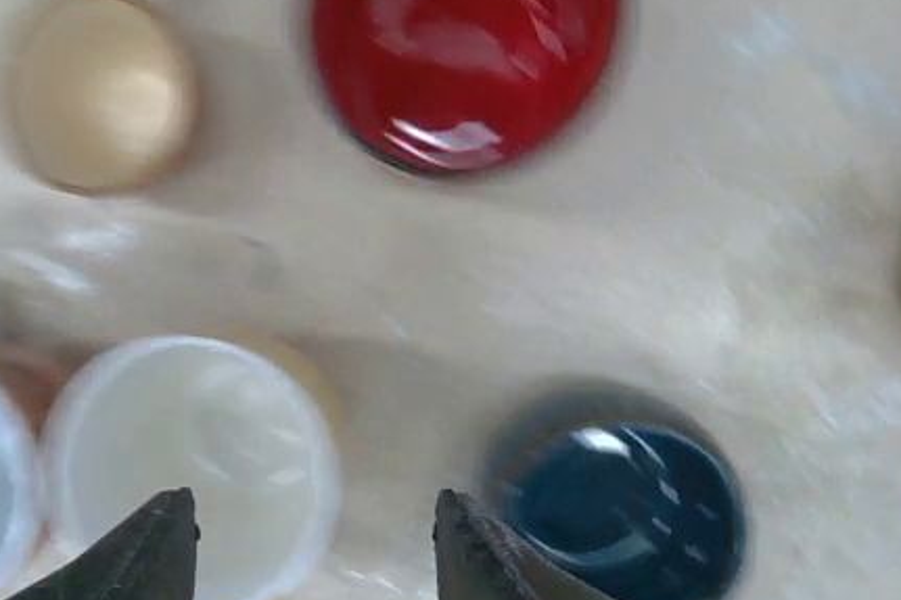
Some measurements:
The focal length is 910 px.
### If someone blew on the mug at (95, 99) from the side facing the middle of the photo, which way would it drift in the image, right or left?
Left

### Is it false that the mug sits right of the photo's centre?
Yes

